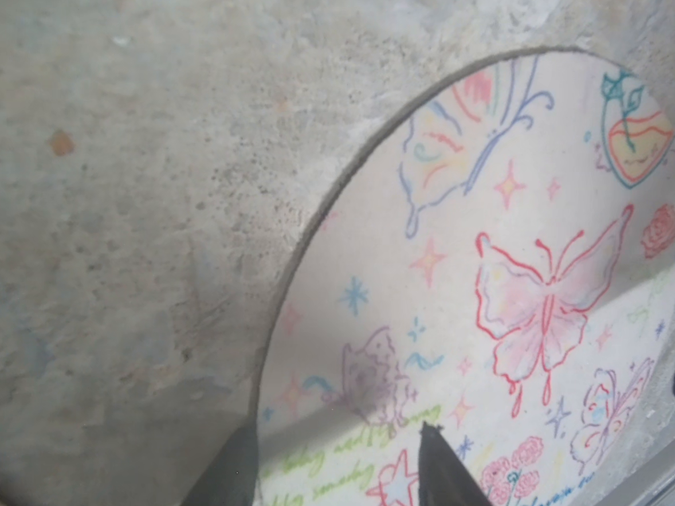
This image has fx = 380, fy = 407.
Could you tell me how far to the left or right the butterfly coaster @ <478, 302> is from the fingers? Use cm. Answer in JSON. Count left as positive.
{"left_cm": -3.9}
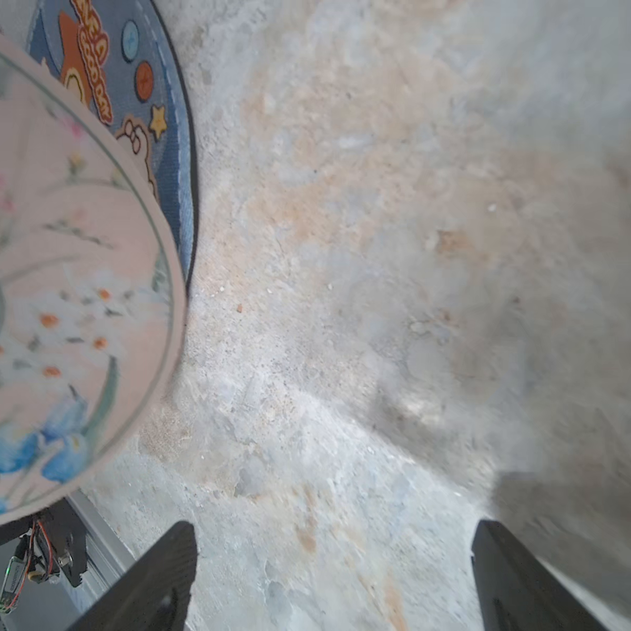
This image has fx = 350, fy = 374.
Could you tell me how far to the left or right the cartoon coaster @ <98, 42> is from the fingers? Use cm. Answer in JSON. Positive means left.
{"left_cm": 11.5}
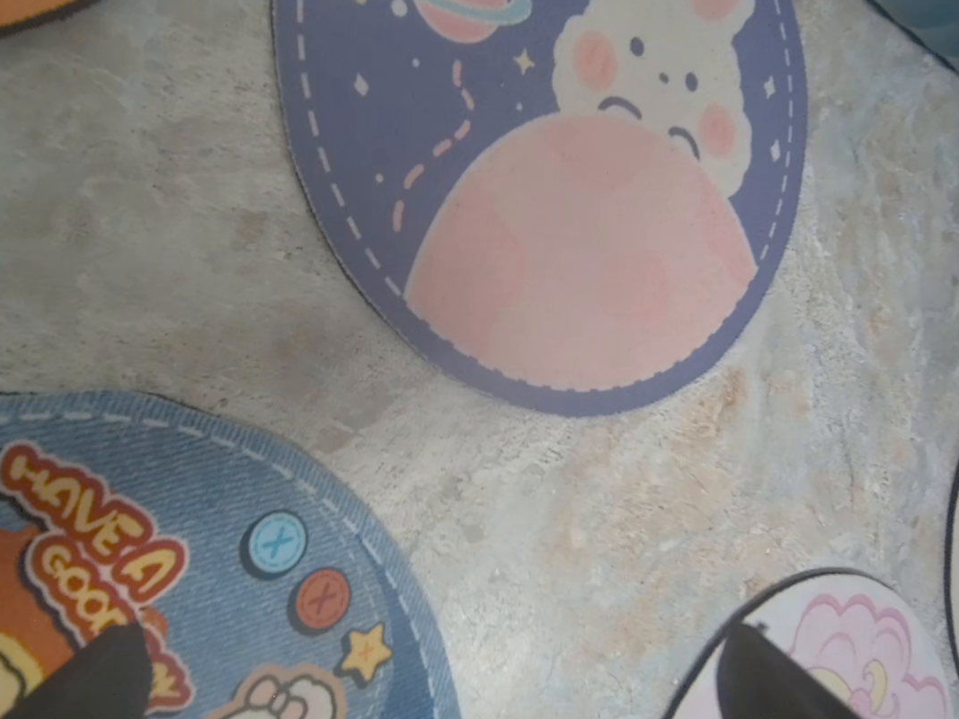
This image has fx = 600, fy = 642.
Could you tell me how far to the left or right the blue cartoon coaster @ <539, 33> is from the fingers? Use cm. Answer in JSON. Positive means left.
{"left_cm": -2.6}
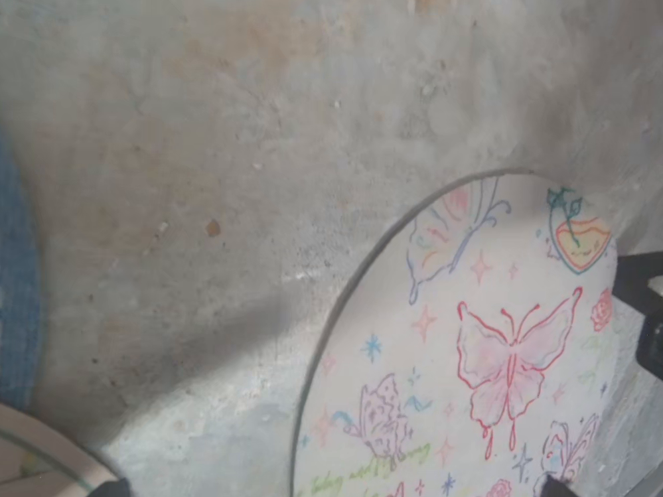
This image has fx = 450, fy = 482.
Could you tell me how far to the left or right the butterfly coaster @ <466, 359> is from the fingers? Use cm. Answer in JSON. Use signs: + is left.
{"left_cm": -4.7}
